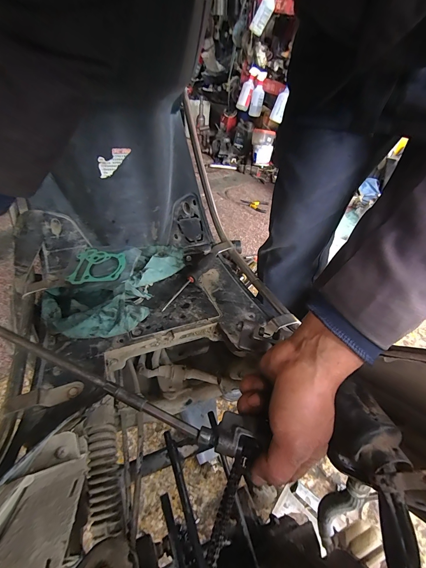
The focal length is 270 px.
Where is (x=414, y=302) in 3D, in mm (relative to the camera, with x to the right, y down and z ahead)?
(144, 14, 197)

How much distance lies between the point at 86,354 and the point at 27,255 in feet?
0.895

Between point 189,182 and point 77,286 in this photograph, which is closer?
point 77,286

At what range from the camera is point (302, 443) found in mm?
200

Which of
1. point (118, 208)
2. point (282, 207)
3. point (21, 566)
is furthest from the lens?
point (118, 208)

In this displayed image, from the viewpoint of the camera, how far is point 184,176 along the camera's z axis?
687 millimetres

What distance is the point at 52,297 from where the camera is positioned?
0.455 m

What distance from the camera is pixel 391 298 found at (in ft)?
0.660

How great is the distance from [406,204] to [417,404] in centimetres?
17.4

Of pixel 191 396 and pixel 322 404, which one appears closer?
pixel 322 404

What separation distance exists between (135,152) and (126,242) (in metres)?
0.174

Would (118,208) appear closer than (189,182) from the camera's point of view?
Yes

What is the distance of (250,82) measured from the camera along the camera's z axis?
1.735 metres

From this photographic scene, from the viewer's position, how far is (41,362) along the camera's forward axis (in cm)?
40.1

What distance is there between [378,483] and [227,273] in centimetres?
44.0

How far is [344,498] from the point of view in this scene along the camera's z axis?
37.9 cm

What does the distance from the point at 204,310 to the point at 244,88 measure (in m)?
1.800

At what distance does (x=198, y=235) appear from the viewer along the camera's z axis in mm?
668

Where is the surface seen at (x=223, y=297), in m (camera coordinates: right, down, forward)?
(0.021, 0.028, 0.540)

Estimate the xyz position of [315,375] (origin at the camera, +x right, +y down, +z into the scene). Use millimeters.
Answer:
(80, 71, 213)

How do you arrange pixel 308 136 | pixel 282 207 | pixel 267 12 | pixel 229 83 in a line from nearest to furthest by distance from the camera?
pixel 308 136, pixel 282 207, pixel 267 12, pixel 229 83

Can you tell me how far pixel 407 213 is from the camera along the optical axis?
0.207 meters

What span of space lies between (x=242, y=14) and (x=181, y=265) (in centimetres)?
186.2
